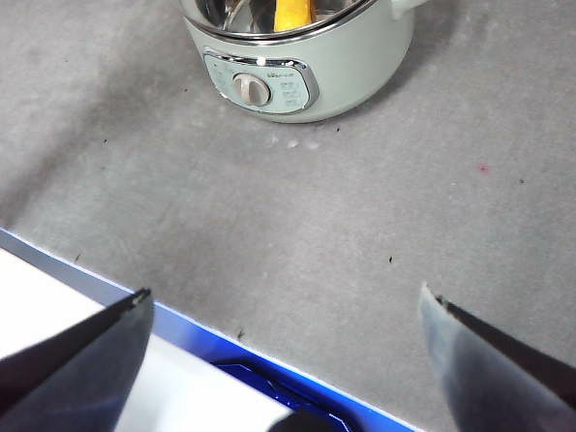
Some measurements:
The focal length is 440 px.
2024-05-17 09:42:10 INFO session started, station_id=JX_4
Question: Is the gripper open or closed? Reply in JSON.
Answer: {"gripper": "open"}

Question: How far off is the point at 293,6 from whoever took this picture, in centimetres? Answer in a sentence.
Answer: From the lens, the point at 293,6 is about 47.1 cm away.

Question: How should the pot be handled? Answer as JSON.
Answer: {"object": "pot", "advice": "Keep it upright and level so the contents stay inside, and treat it as possibly hot."}

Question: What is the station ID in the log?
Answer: JX_4

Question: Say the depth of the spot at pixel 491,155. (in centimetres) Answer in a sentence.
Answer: The estimated depth of the spot at pixel 491,155 from the camera is 43.8 cm.

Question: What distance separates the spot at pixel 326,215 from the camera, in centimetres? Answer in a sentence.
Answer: From where the picture was taken, the spot at pixel 326,215 is about 45.0 cm away.

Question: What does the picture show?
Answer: A pale green electric pot with a control dial and something yellow inside sits on a grey surface, with two blurry gripper fingers in the foreground.

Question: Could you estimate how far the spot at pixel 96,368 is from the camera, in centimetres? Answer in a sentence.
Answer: Looking through the camera, the spot at pixel 96,368 is about 9.6 cm away.

